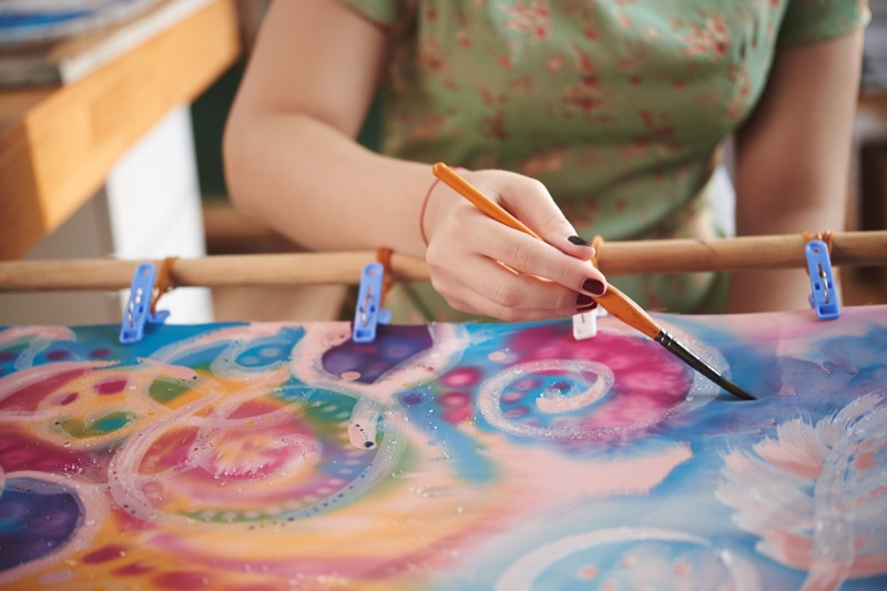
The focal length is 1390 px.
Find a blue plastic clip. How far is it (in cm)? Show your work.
Position in the image: (140, 305)
Opposite edges: (131, 344), (149, 263)
Size in pixels = sqrt((149 - 131)^2 + (344 - 263)^2) = 83 px
True size: about 4.9 cm
Distance from the camera = focal length * true size / size in pixels = 1390 * 4.9 / 83 = 82.1 cm
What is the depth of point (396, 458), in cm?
69.4
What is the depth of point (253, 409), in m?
0.738
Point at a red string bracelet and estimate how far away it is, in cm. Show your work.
Position in the image: (426, 205)
Opposite edges: (422, 243), (454, 166)
Size in pixels = sqrt((454 - 422)^2 + (243 - 166)^2) = 83 px
True size: about 4.9 cm
Distance from the camera = focal length * true size / size in pixels = 1390 * 4.9 / 83 = 82.1 cm
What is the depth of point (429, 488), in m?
0.670
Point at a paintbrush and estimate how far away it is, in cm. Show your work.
Position in the image: (604, 299)
Opposite edges: (434, 166), (753, 399)
Size in pixels = sqrt((753 - 434)^2 + (399 - 166)^2) = 395 px
True size: about 20.8 cm
Distance from the camera = focal length * true size / size in pixels = 1390 * 20.8 / 395 = 73.2 cm
